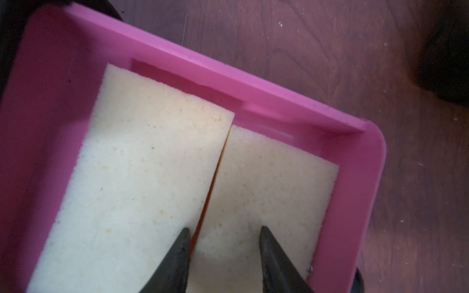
(1) Measured only along the gripper's pointing direction, how far away from the fingertips is the sponge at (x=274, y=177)?
Solution: 0.015 meters
(2) Tell me whether the pink drawer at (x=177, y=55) is left or right of the end effector.
[A] right
[B] left
Solution: [B] left
(3) The sponge, relative to the gripper: left side or right side?
[A] right
[B] left
Solution: [A] right
(4) What's the z-distance of the pink drawer from the camera?
[A] 0.079 meters
[B] 0.137 meters
Solution: [A] 0.079 meters
